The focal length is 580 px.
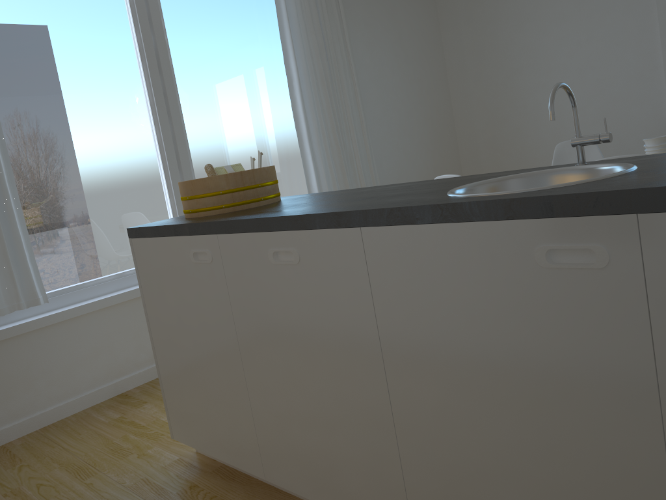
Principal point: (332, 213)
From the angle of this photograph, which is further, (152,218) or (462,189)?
(152,218)

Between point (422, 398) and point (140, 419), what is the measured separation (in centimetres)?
193

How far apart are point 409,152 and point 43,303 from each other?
3269 mm

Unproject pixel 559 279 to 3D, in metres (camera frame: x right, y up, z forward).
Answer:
(0.41, -0.12, 1.03)

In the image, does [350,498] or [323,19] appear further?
[323,19]

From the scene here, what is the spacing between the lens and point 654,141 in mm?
3002

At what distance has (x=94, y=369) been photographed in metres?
3.09

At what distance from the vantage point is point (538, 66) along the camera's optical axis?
500 cm

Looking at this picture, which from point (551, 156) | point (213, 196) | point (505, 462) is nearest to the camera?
point (505, 462)

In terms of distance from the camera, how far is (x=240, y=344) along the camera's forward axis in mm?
1796

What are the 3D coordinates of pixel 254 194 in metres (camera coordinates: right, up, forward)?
(-0.28, 0.07, 2.09)

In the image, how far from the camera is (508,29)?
16.8ft

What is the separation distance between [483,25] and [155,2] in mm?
3057

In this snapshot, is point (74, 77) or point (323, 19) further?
point (323, 19)

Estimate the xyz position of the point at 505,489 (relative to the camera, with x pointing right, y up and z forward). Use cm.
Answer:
(36, -58, 120)

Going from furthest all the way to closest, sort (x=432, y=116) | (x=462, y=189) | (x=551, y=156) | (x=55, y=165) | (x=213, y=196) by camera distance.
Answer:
(x=432, y=116)
(x=551, y=156)
(x=55, y=165)
(x=213, y=196)
(x=462, y=189)

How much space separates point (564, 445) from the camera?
1.09 meters

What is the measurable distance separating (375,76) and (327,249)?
12.0ft

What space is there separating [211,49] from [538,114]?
2.91 metres

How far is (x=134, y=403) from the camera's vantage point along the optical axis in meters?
2.99

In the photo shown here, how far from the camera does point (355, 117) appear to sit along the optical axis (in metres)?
4.57

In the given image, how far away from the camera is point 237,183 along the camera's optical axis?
2061mm

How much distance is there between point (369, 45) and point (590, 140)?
3.60m
